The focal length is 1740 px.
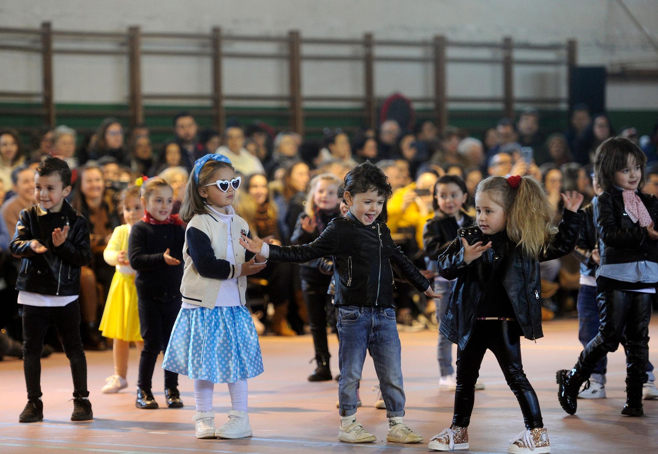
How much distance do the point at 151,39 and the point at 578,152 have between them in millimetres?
6313

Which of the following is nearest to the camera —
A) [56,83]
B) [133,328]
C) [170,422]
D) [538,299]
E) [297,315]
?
[538,299]

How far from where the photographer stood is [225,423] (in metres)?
8.16

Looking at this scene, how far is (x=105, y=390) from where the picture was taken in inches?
421

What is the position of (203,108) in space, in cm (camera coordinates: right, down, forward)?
(-183, -172, 2530)

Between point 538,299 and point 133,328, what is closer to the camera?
point 538,299

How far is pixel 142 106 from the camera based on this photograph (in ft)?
80.3

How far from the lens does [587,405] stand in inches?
360

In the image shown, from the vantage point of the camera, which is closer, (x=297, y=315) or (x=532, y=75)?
(x=297, y=315)

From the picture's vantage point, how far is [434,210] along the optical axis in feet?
35.6

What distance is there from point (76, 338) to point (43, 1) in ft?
49.0

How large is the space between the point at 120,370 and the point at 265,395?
3.47 feet

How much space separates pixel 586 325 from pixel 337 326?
95.6 inches

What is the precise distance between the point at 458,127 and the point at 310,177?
10590mm

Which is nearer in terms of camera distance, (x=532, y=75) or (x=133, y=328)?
(x=133, y=328)

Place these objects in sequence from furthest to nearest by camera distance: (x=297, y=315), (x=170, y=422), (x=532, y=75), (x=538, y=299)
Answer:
(x=532, y=75), (x=297, y=315), (x=170, y=422), (x=538, y=299)

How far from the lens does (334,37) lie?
27000mm

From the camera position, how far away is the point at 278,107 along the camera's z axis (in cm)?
2631

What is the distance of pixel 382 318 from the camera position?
805cm

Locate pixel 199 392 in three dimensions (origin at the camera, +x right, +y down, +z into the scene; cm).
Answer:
(-61, 78, 819)

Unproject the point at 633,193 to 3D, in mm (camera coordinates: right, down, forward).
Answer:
(1567, -170, 8953)

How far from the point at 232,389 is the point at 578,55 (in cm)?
2205

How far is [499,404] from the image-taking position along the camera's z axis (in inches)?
370
